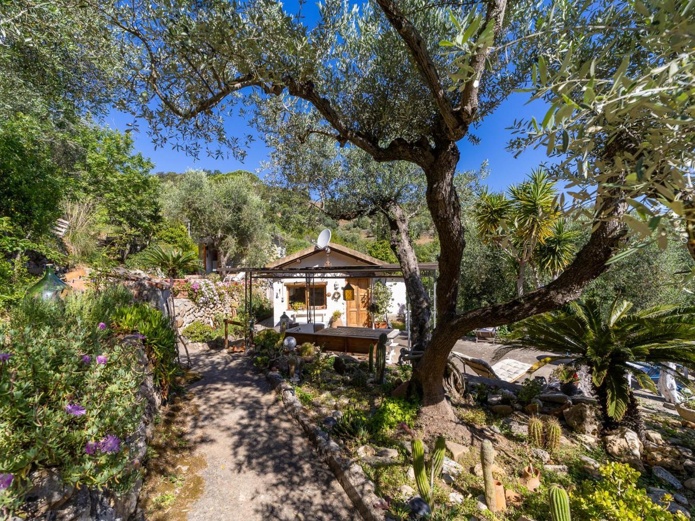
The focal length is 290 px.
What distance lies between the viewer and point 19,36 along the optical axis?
3550 millimetres

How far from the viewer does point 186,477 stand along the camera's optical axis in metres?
3.71

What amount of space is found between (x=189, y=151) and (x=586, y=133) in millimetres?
5337

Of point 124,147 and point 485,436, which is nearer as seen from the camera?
point 485,436

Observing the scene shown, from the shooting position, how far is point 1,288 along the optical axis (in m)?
3.84

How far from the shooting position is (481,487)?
130 inches

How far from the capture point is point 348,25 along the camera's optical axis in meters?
5.05

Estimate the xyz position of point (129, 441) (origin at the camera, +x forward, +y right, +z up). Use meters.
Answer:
(2.93, -2.16, -1.79)

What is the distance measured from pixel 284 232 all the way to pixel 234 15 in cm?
2320

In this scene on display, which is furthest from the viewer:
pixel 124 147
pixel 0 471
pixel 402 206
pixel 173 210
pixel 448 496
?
pixel 173 210

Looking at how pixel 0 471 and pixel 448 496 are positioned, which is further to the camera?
pixel 448 496

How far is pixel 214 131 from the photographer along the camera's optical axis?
16.1 ft

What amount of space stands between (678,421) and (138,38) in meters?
9.99

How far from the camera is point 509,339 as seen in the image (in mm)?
5262

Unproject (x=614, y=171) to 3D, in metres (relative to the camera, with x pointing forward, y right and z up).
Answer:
(1.28, 1.18, 0.39)

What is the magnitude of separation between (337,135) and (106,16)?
3223mm

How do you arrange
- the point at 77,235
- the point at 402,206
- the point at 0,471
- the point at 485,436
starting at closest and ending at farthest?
the point at 0,471, the point at 485,436, the point at 402,206, the point at 77,235

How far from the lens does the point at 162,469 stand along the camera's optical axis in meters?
3.72

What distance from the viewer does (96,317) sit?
4.05m

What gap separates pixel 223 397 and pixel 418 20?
24.8 ft

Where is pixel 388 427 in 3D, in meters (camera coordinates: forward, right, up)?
(4.45, 0.64, -2.54)

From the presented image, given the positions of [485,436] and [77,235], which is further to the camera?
[77,235]

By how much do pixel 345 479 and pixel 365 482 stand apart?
0.32 meters
